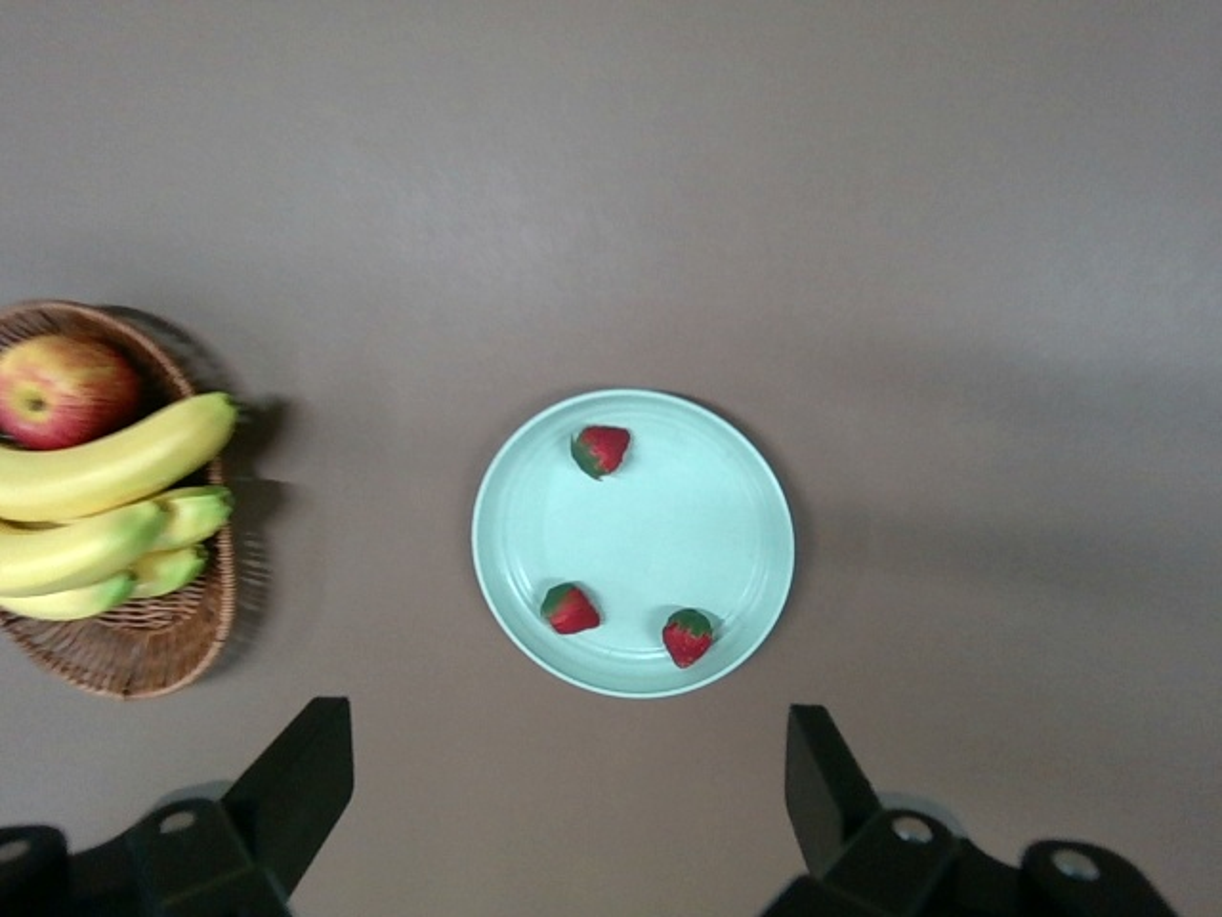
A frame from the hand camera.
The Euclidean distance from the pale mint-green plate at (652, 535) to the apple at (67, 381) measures 364 mm.
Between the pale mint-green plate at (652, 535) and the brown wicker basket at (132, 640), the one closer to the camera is the pale mint-green plate.
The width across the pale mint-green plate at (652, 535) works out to 198 mm.
